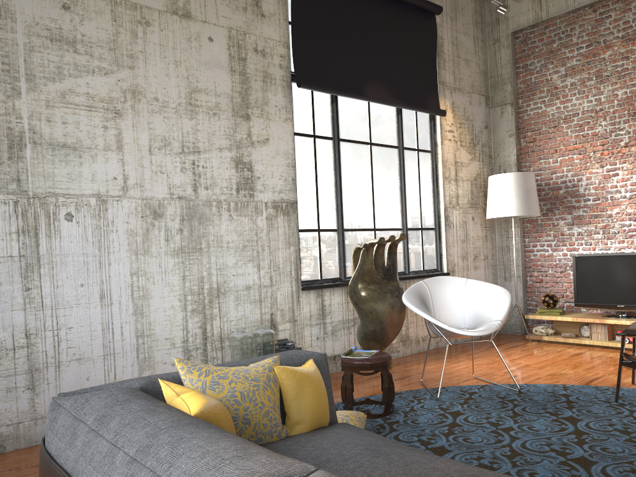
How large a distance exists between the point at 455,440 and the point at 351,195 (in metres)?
3.36

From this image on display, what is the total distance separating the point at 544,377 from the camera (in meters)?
5.36

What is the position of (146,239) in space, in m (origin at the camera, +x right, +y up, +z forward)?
(-1.45, 0.14, 4.68)

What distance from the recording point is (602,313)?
281 inches

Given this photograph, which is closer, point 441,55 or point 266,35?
point 266,35

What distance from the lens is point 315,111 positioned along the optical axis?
6094 millimetres

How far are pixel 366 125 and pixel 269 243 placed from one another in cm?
210

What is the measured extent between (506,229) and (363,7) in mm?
3744

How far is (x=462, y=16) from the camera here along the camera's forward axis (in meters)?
7.78

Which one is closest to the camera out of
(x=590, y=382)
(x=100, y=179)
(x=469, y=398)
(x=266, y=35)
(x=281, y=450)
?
(x=281, y=450)

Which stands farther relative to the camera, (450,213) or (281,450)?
(450,213)

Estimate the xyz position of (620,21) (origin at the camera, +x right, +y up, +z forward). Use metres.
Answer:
(3.78, 2.94, 6.89)

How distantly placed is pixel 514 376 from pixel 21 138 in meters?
4.84

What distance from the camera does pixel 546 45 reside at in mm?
7596

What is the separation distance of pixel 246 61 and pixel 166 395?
416 centimetres

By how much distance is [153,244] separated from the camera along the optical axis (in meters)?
4.71

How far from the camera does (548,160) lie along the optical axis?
7.67 metres

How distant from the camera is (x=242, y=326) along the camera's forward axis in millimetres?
5275

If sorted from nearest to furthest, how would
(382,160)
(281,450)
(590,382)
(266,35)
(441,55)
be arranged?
(281,450), (590,382), (266,35), (382,160), (441,55)

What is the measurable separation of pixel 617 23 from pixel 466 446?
19.7ft

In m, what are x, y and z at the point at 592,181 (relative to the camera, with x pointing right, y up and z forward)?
(3.61, 0.99, 7.22)

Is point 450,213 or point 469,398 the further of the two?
point 450,213

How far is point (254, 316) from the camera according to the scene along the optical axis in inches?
211
